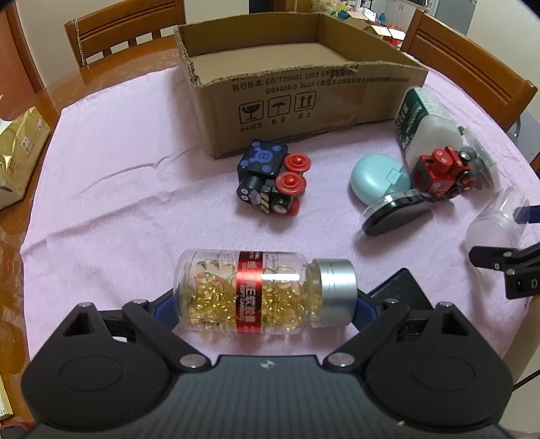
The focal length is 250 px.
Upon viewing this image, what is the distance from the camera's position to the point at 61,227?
17.3 cm

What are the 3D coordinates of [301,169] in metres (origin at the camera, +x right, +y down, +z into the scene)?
(0.024, -0.041, 0.173)

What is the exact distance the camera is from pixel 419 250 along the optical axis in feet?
0.566

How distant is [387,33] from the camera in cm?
215.4

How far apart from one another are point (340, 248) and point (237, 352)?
0.325 ft

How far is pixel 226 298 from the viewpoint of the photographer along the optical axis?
0.116 metres

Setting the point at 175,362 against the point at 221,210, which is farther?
the point at 221,210

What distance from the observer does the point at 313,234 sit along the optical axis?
178mm

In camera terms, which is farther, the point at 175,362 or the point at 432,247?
the point at 432,247

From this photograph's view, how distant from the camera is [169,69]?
1.026 feet

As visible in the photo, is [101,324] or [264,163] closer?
[101,324]

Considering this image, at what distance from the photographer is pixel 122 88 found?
291 millimetres

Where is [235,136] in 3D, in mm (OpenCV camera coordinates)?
(-26, -75, 197)

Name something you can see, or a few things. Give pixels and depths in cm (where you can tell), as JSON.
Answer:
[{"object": "open cardboard box", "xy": [303, 101], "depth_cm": 19.1}, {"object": "teal case", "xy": [374, 178], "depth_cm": 18.1}, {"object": "clear capsule bottle", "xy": [257, 295]}, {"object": "black toy train", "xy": [270, 178], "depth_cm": 17.0}]

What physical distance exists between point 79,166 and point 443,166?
13.74 inches

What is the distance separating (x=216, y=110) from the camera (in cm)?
16.8

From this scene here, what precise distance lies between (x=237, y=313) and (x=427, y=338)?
84 millimetres

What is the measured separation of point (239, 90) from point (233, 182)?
73 mm
